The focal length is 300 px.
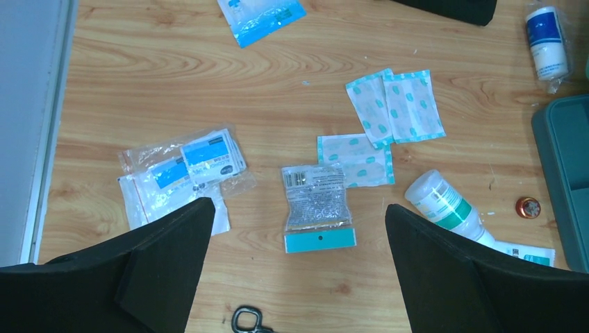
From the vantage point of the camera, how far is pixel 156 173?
0.324 metres

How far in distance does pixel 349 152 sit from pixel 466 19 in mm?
230

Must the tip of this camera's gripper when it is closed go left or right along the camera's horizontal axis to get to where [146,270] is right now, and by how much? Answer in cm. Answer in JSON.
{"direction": "left", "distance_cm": 4.3}

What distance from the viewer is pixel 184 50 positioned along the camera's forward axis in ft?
1.195

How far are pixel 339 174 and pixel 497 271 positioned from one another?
0.916 feet

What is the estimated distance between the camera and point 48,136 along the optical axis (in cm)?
38.8

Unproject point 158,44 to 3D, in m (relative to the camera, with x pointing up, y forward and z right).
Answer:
(0.154, 0.364, -0.173)

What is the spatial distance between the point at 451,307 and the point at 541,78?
0.413 m

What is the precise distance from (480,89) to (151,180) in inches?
16.07

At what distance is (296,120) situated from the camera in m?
0.360

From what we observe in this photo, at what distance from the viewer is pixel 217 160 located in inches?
13.01

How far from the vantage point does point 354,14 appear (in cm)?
37.8

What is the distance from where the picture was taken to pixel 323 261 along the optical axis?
342 millimetres

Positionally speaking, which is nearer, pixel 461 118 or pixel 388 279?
pixel 388 279

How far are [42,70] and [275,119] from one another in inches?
12.37

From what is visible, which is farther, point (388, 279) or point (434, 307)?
point (388, 279)

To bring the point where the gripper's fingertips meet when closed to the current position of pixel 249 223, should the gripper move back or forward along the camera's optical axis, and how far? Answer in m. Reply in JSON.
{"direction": "forward", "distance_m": 0.195}

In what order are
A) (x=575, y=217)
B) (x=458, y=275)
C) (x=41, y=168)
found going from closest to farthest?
(x=458, y=275), (x=575, y=217), (x=41, y=168)

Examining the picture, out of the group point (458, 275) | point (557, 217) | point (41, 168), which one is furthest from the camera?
point (41, 168)

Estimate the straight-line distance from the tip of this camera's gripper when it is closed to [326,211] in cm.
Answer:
19.1

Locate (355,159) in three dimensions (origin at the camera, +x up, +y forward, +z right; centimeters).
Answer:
(1.2, 35.6, 6.7)

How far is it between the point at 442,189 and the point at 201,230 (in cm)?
26.3

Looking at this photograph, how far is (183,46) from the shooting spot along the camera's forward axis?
14.36 inches

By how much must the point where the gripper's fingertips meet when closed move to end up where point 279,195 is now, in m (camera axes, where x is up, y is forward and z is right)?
(-0.012, 0.200, -0.023)

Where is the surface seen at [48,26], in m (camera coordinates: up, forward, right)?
(0.187, 0.388, -0.328)

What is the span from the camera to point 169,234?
0.100m

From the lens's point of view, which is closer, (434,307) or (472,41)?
(434,307)
